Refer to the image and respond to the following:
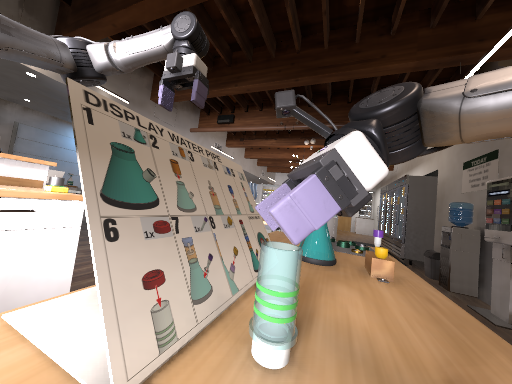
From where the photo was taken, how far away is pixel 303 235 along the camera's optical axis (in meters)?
0.162

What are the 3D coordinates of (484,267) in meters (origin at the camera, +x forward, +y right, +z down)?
(2.710, 3.223, 1.065)

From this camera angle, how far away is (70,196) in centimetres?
114.5

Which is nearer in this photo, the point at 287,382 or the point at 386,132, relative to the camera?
the point at 287,382

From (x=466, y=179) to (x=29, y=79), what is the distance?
7.105 m

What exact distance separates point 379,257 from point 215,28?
147.82 inches

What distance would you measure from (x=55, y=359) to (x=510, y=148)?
420.2 centimetres

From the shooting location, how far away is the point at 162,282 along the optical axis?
201 millimetres

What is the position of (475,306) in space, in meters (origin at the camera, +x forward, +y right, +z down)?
(2.471, 2.823, 1.473)

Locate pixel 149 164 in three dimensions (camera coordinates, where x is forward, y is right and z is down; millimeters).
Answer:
(258, -143, -37)

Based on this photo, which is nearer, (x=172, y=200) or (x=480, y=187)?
(x=172, y=200)

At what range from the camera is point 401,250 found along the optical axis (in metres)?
4.440

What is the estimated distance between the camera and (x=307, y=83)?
3.022m

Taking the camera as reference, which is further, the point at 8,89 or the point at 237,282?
the point at 8,89

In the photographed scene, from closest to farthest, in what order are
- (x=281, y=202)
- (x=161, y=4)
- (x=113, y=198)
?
(x=281, y=202)
(x=113, y=198)
(x=161, y=4)

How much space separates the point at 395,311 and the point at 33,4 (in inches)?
185.67

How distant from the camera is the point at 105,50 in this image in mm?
500

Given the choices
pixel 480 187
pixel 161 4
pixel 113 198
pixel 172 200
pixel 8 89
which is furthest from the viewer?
pixel 8 89

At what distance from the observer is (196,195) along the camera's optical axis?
12.64 inches

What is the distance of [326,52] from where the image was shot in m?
2.806

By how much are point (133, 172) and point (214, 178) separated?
18.4cm

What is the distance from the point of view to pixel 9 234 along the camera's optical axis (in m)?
0.955

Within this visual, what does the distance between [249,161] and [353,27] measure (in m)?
6.624
